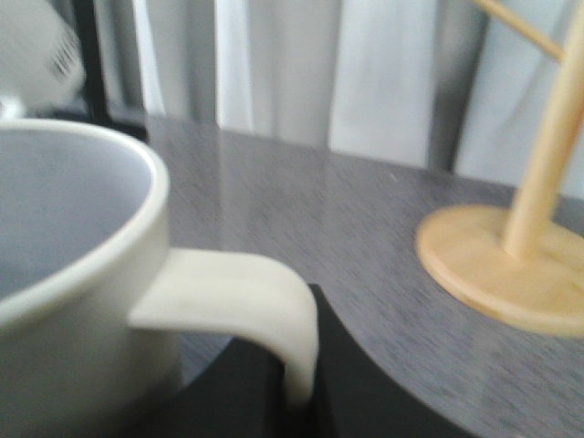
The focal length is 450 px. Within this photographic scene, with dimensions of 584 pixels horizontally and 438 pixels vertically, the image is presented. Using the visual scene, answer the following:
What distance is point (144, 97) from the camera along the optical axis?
0.554 m

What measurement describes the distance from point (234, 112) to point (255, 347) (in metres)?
0.454

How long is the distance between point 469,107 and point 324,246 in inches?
8.87

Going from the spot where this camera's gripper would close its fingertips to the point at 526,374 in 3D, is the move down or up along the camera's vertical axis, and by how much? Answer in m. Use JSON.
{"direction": "down", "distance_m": 0.054}

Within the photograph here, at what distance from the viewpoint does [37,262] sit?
0.362 feet

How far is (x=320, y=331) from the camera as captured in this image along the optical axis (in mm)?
86

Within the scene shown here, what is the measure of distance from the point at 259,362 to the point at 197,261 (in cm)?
2.1

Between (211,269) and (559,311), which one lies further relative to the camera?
(559,311)

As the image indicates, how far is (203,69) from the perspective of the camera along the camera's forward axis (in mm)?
534

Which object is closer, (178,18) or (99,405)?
(99,405)

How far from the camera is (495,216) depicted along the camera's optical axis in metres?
0.354

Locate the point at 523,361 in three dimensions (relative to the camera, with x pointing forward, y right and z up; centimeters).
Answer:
(24.3, 12.5, -8.2)

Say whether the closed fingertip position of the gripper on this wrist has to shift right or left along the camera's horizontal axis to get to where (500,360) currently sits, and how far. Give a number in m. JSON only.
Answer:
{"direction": "right", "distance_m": 0.110}

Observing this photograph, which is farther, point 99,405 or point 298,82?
point 298,82

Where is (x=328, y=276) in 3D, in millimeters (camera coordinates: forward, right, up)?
(297, 26, -45)

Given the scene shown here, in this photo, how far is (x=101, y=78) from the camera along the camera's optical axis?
0.391 meters

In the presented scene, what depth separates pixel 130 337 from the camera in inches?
2.76

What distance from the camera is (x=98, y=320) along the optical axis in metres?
0.063

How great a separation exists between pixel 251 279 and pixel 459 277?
0.241 metres

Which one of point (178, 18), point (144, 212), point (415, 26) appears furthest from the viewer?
point (178, 18)

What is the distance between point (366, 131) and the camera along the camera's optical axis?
18.71 inches

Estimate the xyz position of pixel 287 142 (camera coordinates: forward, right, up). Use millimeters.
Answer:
(495, -1, 72)

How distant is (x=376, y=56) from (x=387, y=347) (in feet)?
0.972

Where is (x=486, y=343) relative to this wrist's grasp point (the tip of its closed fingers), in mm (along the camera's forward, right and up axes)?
(136, 107, -43)

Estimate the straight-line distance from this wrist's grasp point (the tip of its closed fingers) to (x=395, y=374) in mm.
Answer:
136

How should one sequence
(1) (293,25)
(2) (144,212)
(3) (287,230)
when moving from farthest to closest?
(1) (293,25), (3) (287,230), (2) (144,212)

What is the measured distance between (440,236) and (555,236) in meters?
0.088
